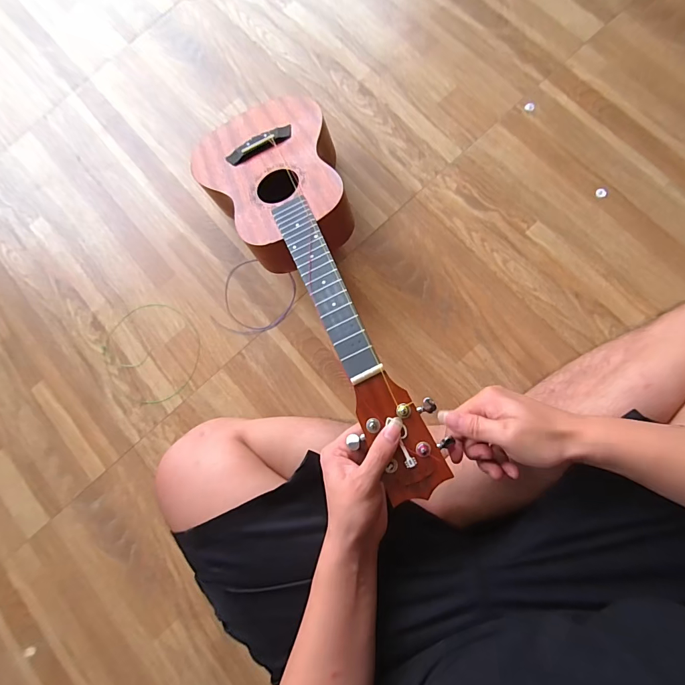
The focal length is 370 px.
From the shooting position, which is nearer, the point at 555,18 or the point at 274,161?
the point at 274,161

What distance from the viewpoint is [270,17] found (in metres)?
0.694

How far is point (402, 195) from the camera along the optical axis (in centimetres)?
59.9

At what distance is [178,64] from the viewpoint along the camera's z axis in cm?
69.5

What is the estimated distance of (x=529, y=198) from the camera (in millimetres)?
570

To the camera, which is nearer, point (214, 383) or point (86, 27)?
point (214, 383)

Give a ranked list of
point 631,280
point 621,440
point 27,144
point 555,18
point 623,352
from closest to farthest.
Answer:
1. point 621,440
2. point 623,352
3. point 631,280
4. point 555,18
5. point 27,144

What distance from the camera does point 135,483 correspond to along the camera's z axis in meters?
0.589

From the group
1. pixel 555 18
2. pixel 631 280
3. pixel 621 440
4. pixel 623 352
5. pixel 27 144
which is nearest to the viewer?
pixel 621 440

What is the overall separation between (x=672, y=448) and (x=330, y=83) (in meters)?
0.708

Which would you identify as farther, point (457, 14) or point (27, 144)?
point (27, 144)

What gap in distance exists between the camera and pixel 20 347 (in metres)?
0.653

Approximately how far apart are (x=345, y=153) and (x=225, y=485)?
1.736ft

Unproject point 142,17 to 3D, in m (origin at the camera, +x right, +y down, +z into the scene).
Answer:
(-0.369, -0.605, 0.723)

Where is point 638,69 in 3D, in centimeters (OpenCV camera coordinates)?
(46.9, -43.0, 56.8)

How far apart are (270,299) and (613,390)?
0.469m

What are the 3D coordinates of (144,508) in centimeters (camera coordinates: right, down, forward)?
(-30.1, 25.5, 58.7)

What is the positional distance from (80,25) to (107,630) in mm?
1042

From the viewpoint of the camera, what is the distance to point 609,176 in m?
0.556

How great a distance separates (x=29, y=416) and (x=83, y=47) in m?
0.678

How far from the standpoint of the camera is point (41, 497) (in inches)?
23.81

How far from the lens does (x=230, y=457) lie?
0.426m

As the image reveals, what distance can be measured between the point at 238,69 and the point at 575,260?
65.9cm
